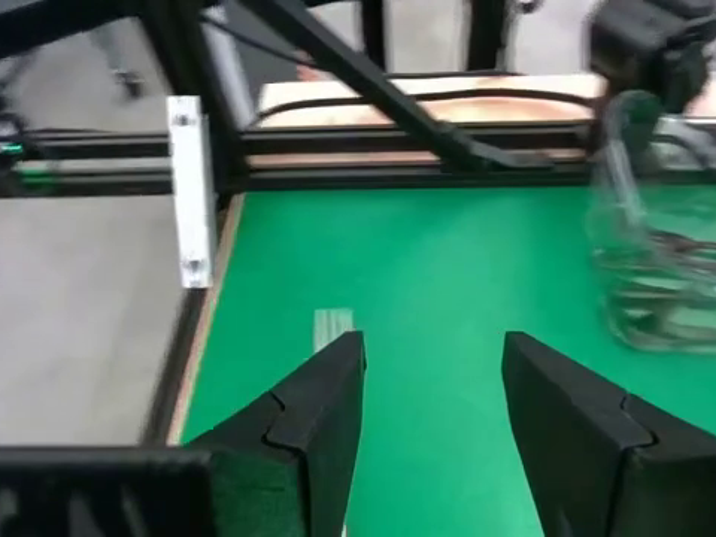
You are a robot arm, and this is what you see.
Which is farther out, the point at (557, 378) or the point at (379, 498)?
the point at (379, 498)
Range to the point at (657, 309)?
34.7 cm
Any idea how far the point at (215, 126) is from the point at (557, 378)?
39.7 cm
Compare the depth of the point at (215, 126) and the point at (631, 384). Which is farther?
the point at (215, 126)
